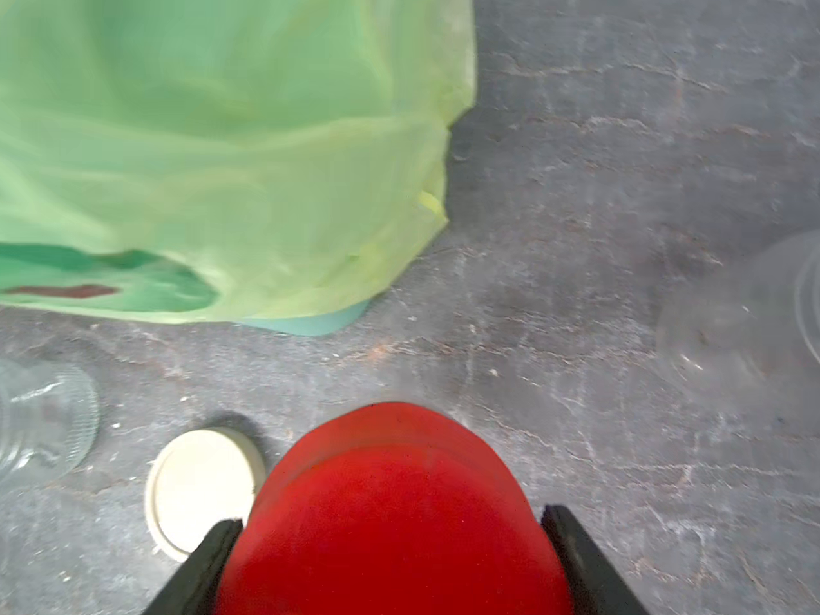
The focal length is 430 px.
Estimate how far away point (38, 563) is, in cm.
31.9
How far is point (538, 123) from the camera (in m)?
0.306
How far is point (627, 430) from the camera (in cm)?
26.4
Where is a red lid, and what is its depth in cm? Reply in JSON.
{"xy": [393, 585], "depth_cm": 6.8}
